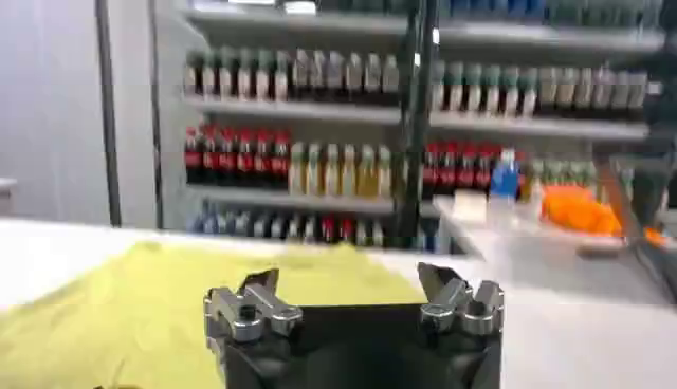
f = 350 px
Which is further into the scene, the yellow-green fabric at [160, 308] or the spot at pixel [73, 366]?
The yellow-green fabric at [160, 308]
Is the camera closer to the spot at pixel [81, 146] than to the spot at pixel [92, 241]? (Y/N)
N
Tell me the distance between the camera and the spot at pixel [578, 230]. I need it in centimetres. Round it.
70 centimeters
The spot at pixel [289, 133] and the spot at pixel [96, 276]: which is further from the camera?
The spot at pixel [289, 133]
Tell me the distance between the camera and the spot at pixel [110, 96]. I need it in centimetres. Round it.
191 centimeters
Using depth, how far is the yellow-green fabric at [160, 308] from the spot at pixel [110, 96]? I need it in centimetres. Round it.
198 centimeters
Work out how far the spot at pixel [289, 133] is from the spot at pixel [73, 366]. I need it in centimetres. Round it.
117 centimeters
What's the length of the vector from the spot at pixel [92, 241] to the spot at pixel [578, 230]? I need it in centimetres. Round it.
89 centimeters
